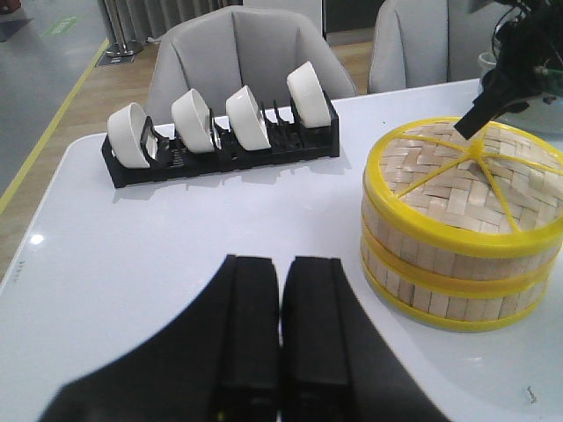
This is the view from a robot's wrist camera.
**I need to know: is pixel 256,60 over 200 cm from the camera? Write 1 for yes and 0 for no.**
0

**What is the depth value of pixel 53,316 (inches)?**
21.2 in

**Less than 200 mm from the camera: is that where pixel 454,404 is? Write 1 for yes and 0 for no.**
0

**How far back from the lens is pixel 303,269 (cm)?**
11.0 cm

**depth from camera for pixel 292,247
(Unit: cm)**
60.0 cm

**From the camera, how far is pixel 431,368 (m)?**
0.440 m

